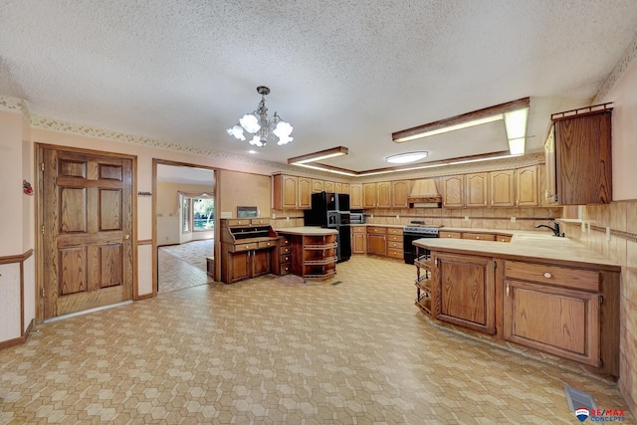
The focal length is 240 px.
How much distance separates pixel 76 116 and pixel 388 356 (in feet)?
14.1

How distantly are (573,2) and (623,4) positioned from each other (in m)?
0.27

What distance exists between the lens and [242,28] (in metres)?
1.43

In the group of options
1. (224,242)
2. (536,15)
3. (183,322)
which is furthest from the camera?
(224,242)

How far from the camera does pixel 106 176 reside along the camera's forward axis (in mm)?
3275

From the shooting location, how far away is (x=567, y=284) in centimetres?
190

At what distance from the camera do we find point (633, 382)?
1.50 m

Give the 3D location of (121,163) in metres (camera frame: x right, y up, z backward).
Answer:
(-2.78, 0.69, -3.38)

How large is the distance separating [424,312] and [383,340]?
2.44ft

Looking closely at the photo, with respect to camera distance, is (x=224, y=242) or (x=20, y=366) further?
(x=224, y=242)

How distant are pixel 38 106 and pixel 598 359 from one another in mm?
5548

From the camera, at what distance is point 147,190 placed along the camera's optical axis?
11.8 feet

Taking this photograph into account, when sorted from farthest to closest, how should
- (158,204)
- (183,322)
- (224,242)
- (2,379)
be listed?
(158,204) > (224,242) > (183,322) > (2,379)

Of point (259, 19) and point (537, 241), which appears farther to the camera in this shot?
point (537, 241)

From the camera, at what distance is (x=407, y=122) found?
2.98m

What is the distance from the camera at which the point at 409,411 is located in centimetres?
154

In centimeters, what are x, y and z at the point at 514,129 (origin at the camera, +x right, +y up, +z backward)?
(251, 106, -307)

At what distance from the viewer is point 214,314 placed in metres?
3.03

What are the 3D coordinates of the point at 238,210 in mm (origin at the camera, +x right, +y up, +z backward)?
(-1588, 39, -4734)

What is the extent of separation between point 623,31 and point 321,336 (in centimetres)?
317

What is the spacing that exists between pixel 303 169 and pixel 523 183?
15.0ft

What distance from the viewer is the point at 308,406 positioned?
1592 millimetres
